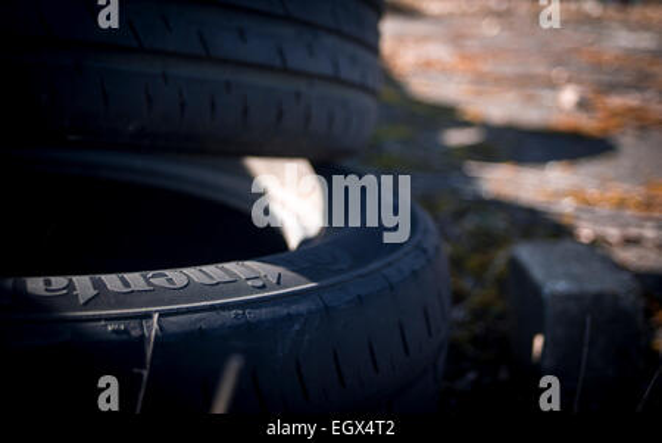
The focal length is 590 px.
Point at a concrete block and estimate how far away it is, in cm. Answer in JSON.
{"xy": [577, 323], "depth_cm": 64.9}
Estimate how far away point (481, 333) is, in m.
0.754
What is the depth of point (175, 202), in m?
0.718
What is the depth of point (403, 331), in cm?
48.7
